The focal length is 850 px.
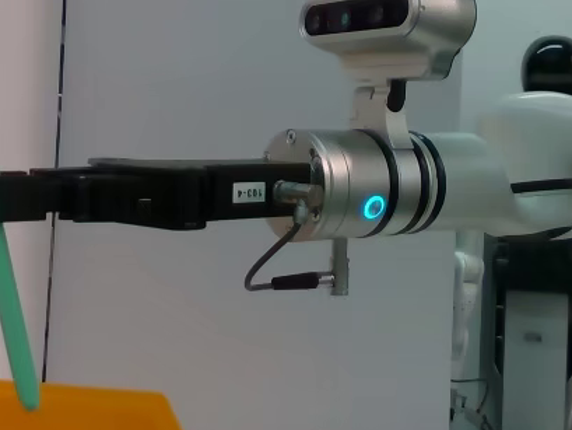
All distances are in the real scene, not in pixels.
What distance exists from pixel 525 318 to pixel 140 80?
1.760 metres

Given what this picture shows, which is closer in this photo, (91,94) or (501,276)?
(91,94)

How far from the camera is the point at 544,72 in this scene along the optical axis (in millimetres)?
2069

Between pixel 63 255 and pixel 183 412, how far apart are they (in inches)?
7.62

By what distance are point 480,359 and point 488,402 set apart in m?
0.120

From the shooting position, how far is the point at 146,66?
832 millimetres

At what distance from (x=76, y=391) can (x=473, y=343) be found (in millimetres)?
1976

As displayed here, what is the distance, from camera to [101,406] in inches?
21.32

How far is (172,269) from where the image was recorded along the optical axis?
82.5 cm

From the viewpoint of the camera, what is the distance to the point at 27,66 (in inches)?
31.37

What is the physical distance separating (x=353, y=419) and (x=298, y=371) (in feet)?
0.214

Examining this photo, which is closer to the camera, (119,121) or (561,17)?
(119,121)

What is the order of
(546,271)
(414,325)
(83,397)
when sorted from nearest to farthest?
(83,397), (414,325), (546,271)

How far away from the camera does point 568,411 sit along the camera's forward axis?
2.333m

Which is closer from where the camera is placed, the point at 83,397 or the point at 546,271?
the point at 83,397

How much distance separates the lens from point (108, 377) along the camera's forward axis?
839 millimetres

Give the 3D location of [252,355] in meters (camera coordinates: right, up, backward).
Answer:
(-0.031, -0.132, -0.809)

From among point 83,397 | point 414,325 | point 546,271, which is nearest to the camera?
point 83,397

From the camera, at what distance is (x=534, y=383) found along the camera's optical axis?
234.9 centimetres

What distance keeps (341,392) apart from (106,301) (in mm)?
244

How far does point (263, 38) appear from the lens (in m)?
0.808

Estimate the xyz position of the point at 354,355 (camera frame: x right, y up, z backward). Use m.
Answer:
(0.063, -0.129, -0.792)

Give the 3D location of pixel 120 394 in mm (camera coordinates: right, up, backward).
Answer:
(-103, -111, -540)
